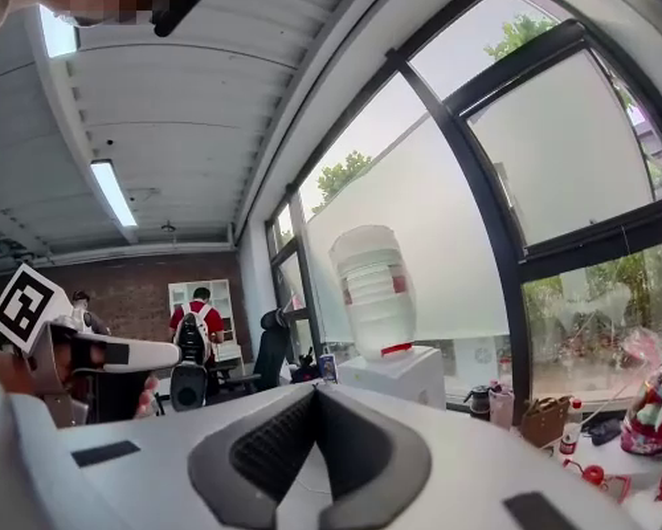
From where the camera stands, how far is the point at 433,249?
1.037m

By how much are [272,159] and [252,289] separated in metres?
1.846

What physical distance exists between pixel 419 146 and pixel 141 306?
4020mm

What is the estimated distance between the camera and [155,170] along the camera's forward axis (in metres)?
1.652

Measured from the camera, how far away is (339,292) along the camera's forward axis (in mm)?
1728

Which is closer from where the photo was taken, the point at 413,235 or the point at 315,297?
the point at 413,235

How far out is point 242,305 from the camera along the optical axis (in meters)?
3.265

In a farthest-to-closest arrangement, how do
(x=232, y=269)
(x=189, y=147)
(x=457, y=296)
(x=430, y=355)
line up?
1. (x=232, y=269)
2. (x=189, y=147)
3. (x=457, y=296)
4. (x=430, y=355)

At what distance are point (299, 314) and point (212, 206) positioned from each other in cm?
206.0

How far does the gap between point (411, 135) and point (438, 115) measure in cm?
24.7

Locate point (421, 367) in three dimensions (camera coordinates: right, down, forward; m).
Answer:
(0.296, 0.321, 0.566)

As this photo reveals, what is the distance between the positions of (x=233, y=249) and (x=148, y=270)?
153.1cm

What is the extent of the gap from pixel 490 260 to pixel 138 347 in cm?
112.2

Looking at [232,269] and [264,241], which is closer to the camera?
[264,241]

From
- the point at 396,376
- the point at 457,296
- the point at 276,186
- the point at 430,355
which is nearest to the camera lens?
the point at 396,376

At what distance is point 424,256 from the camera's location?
108.4 cm

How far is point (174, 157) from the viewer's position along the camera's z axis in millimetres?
1625

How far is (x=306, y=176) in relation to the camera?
81.67 inches

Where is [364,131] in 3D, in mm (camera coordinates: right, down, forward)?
(264, -1008, 1391)

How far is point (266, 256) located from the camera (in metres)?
2.832

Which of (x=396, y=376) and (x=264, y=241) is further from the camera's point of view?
(x=264, y=241)

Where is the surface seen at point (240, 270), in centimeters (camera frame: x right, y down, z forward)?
(-164.8, 8.8, 342.9)

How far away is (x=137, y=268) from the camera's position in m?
2.483
